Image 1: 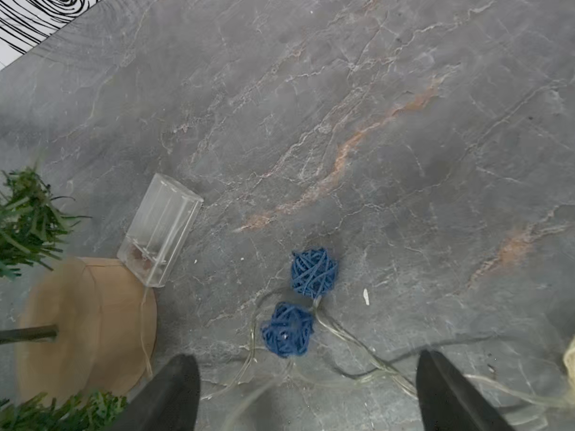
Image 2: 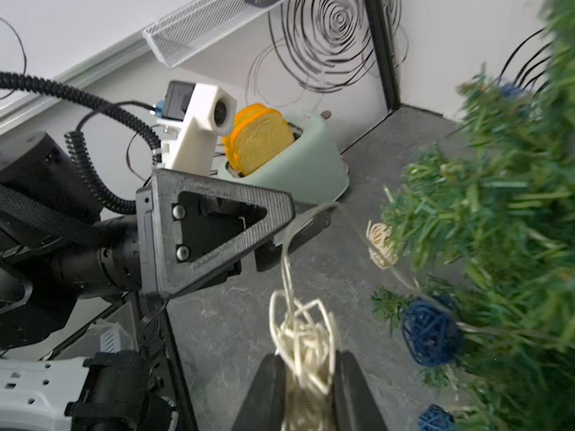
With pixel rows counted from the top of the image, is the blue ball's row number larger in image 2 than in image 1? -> yes
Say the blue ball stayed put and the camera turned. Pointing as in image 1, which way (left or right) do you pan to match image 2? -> left
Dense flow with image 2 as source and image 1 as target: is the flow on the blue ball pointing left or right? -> left
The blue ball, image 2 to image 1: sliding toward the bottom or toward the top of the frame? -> toward the top
